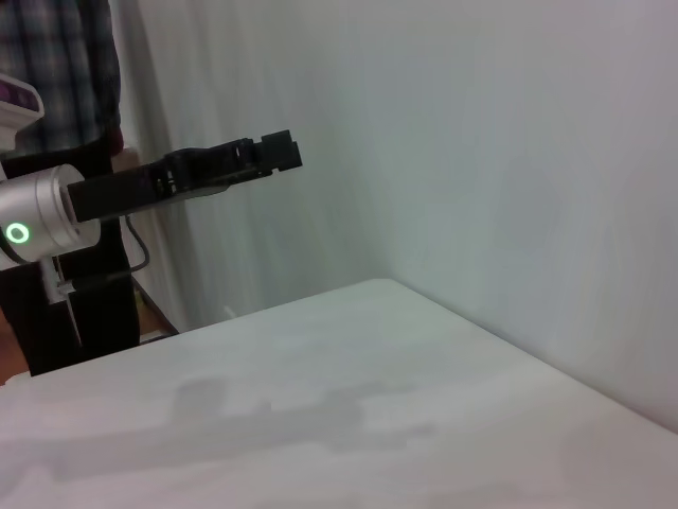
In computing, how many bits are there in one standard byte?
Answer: Eight bits.
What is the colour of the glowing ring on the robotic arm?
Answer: Green.
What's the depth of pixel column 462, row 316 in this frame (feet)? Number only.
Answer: 2.4
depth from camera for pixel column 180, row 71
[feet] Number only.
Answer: 4.5
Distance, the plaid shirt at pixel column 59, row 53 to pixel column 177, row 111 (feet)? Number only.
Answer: 0.9
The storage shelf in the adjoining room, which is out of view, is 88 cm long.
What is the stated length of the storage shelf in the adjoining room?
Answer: The storage shelf is stated to be 88 cm long.
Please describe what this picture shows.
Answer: A robotic arm with a black gripper extends over an empty white table beside a pale wall, with a person in a plaid shirt standing partly in view behind it.
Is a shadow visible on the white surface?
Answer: Yes, one is visible.
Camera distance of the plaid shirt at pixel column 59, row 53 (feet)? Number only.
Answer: 4.6
